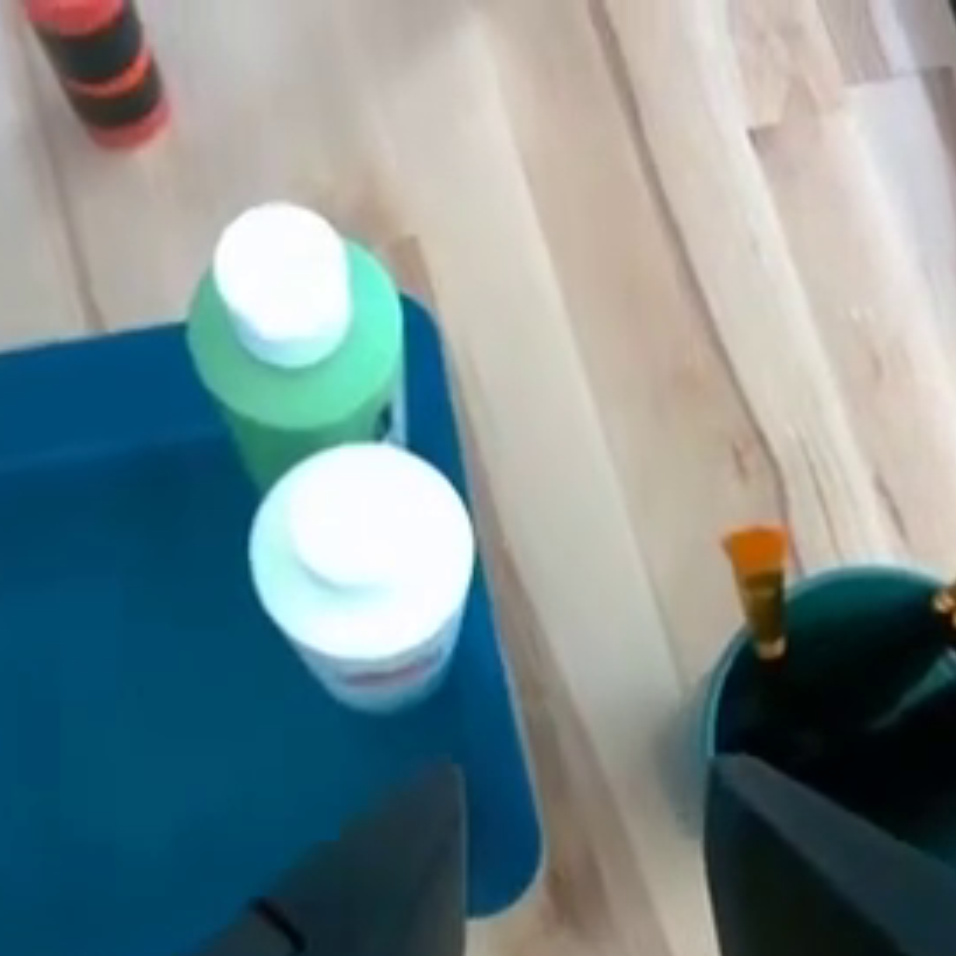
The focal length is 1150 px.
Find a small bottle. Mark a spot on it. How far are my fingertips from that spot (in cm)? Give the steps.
Where the fingertips would meet: at (614, 815), depth ≈ 10.9 cm
Small bottle: at (292, 313), depth ≈ 23.5 cm
Ahead = object depth - fingertip depth = 23.5 - 10.9 = 12.6 cm
Right of the fingertips ≈ -5.4 cm
Down from the fingertips ≈ -8.2 cm
Total distance = sqrt(ahead^2 + right^2 + down^2) = sqrt(12.6^2 + (-5.4)^2 + (-8.2)^2) = 16.0 cm
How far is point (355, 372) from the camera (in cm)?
25.7
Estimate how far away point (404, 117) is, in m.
0.423
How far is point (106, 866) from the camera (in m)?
0.371
